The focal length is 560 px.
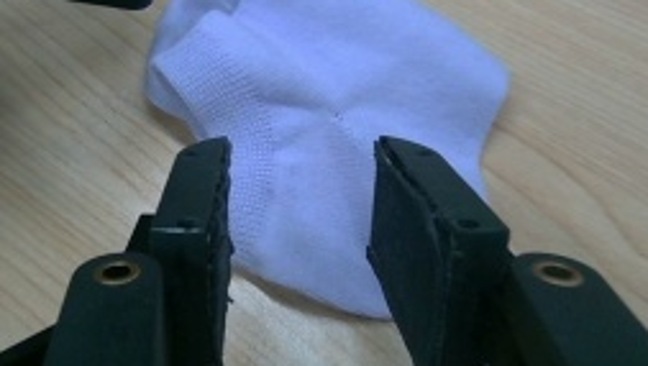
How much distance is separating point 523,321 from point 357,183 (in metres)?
0.08

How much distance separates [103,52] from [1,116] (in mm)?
39

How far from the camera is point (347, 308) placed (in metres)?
0.13

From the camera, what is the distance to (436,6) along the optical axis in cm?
18.7

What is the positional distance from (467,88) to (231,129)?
6.4cm

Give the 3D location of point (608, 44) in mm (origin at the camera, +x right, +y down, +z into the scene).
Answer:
(86, -43, 178)

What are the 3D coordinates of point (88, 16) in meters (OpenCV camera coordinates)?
(-0.084, -0.059, 0.187)

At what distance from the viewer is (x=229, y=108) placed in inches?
5.80

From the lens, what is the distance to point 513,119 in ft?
0.54

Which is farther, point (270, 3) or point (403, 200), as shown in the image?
point (270, 3)

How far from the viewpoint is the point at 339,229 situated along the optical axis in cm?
13.9

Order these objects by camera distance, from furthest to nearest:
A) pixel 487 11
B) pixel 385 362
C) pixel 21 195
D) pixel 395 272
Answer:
pixel 487 11, pixel 21 195, pixel 385 362, pixel 395 272

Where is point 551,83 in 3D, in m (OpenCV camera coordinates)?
(0.066, -0.030, 0.171)

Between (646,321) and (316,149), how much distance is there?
0.08 m

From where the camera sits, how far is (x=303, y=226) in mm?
137

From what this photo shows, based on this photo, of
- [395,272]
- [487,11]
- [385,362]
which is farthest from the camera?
[487,11]

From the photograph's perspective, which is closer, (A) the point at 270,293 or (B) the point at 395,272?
(B) the point at 395,272

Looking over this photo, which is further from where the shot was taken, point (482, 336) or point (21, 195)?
point (21, 195)

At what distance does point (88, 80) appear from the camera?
6.75 inches

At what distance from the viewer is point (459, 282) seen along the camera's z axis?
0.251 ft

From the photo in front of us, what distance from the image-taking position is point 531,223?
147 mm

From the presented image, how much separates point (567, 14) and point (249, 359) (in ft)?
0.48

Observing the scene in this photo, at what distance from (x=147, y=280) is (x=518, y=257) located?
0.05m
